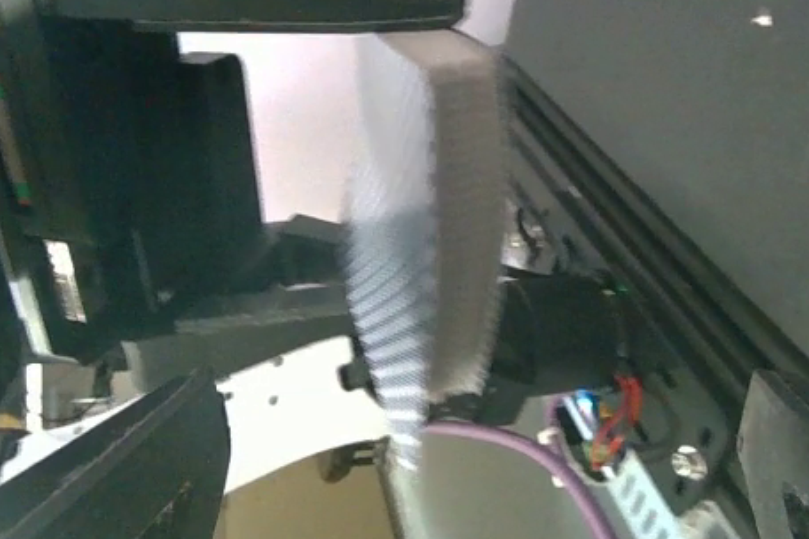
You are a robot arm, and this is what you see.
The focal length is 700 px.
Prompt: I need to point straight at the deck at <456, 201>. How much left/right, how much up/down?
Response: left: 0.4 cm and up: 1.9 cm

